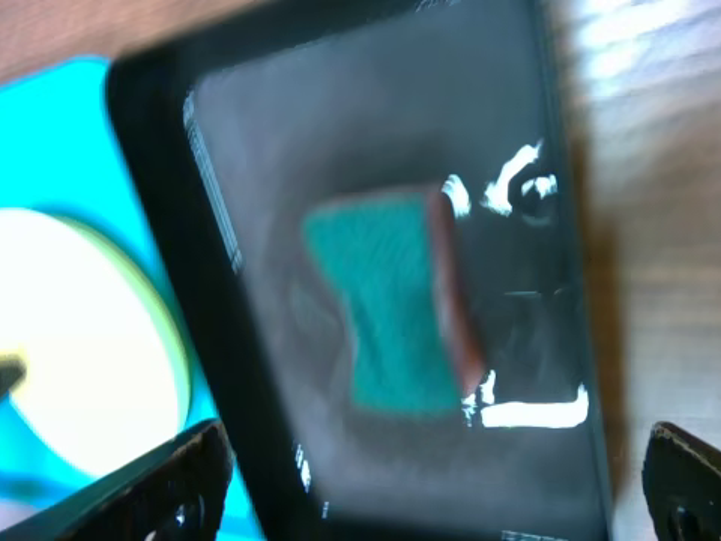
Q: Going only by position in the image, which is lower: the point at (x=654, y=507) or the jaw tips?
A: The point at (x=654, y=507).
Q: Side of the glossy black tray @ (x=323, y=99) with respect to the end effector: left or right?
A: Left.
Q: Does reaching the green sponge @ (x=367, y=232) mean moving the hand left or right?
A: Left.
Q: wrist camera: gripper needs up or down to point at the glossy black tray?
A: Up.
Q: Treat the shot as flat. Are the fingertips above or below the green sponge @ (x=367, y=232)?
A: Below.
